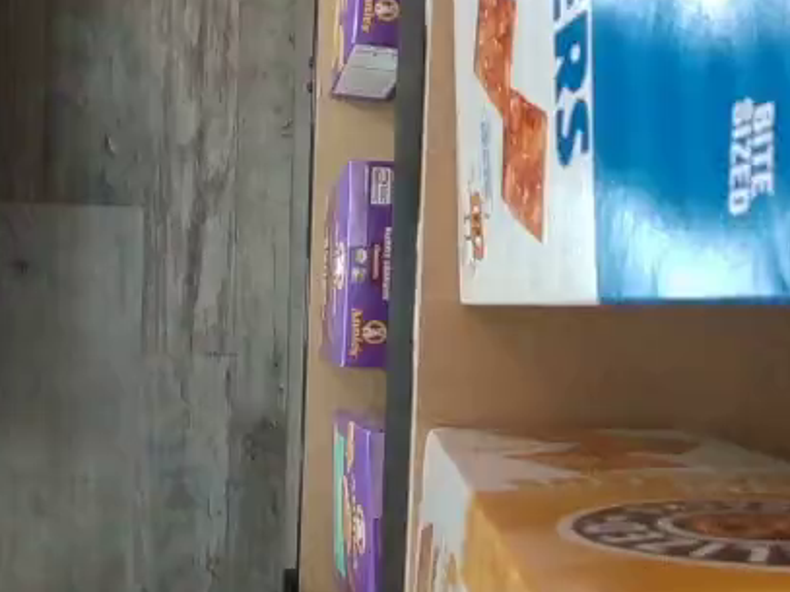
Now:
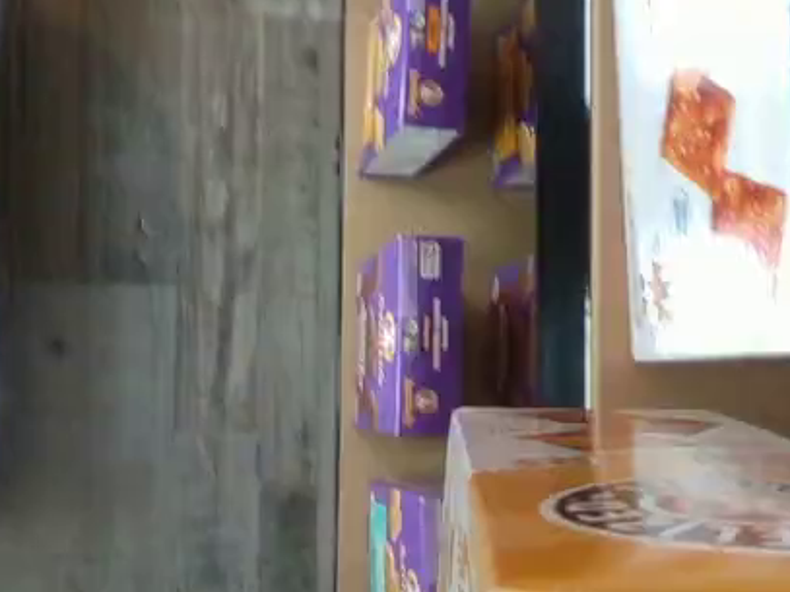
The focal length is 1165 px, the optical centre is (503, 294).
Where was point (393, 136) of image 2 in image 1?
[350, 55]
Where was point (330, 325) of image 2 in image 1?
[304, 251]
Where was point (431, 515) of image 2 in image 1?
[377, 451]
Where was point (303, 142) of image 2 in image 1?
[278, 60]
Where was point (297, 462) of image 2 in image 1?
[268, 389]
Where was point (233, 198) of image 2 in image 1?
[205, 120]
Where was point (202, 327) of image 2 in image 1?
[171, 250]
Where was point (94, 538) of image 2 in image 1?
[58, 461]
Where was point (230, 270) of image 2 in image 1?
[200, 192]
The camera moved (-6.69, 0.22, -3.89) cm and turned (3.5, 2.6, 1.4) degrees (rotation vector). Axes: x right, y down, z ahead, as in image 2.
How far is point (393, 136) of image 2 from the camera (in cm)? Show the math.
In image 1: (350, 55)
Lens distortion: small
Corrected for the turn = (350, 55) rotated by (-3.5, -2.6, -1.4) degrees = (293, 131)
Shift in x = 293 − 393 = -100 px
Pixels from centre = 293 − 503 = -210 px
Depth = (focal length × move right − pixels from centre × move ahead) ÷ shift = (1165 × (-6.69) − (-210) × (-3.89)) ÷ (-100) = (-7793.85 − 816.9) ÷ (-100) = -8610.75 ÷ (-100) = 86.1 cm
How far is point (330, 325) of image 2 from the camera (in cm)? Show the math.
In image 1: (304, 251)
Lens distortion: small
Corrected for the turn = (304, 251) rotated by (-3.5, -2.6, -1.4) degrees = (249, 328)
Shift in x = 249 − 330 = -81 px
Pixels from centre = 249 − 503 = -254 px
Depth = (focal length × move right − pixels from centre × move ahead) ÷ shift = (1165 × (-6.69) − (-254) × (-3.89)) ÷ (-81) = (-7793.85 − 988.06) ÷ (-81) = -8781.91 ÷ (-81) = 108.4 cm
